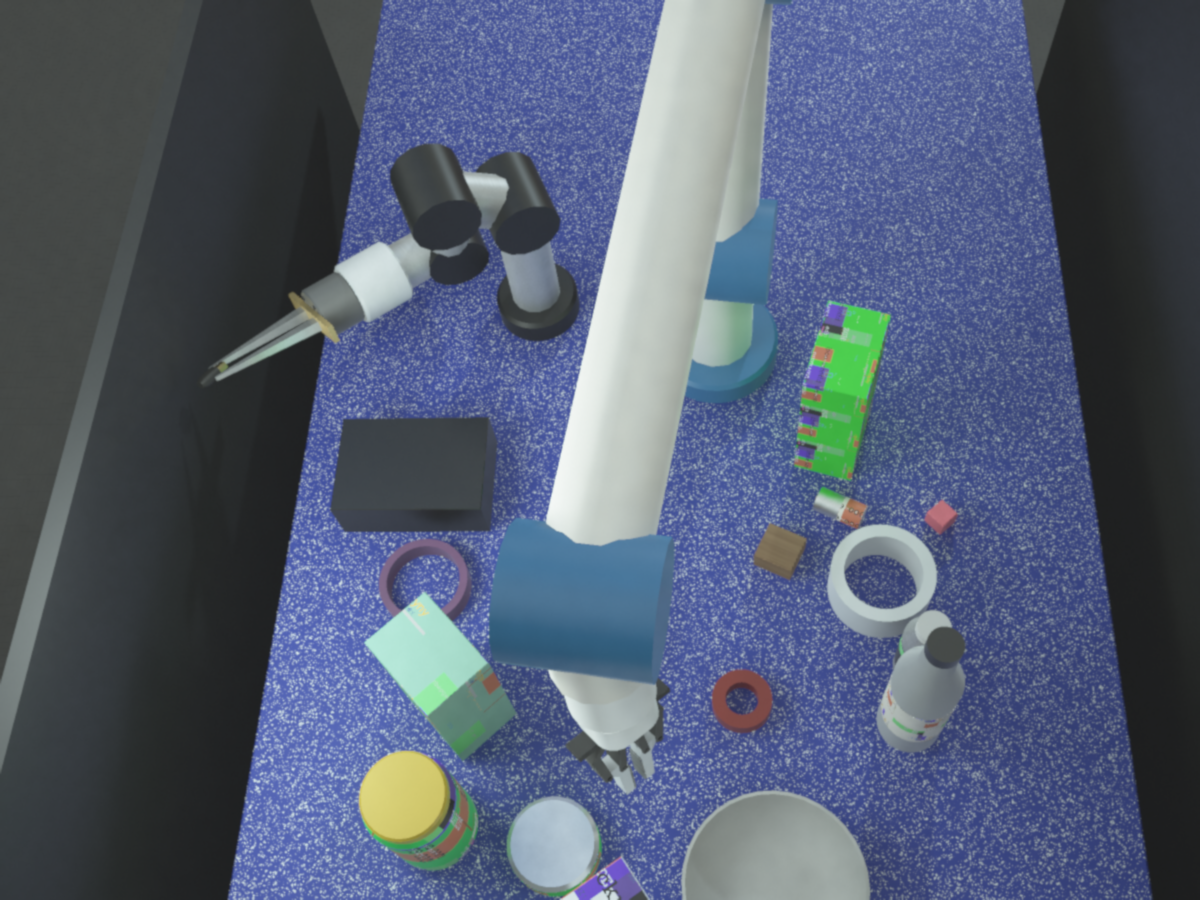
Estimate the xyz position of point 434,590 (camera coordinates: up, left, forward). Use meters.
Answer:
(-0.146, 0.172, 1.304)

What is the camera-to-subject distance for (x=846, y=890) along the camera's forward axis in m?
1.118

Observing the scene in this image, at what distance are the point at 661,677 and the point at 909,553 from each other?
0.274 metres

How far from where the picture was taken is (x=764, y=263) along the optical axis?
3.862 feet

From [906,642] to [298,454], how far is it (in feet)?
2.911

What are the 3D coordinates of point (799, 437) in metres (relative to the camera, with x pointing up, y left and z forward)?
(0.013, -0.202, 1.271)

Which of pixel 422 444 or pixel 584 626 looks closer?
pixel 584 626

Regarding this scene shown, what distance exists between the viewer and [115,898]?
1181mm

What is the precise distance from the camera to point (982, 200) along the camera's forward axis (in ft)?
4.813

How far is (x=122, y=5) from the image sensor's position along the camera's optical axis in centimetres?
277.6

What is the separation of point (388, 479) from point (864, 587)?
50.0cm

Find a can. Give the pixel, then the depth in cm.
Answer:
[554,846], 114.1 cm

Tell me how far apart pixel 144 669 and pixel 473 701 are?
35.4cm

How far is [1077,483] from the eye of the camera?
4.247 ft

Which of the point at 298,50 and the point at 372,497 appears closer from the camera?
the point at 372,497

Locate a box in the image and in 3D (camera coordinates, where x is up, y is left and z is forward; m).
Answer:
[840, 389], at (0.056, -0.224, 1.169)

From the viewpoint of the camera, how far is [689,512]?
131.8 centimetres

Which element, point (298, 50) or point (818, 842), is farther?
point (298, 50)

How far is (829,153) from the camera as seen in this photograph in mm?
1519
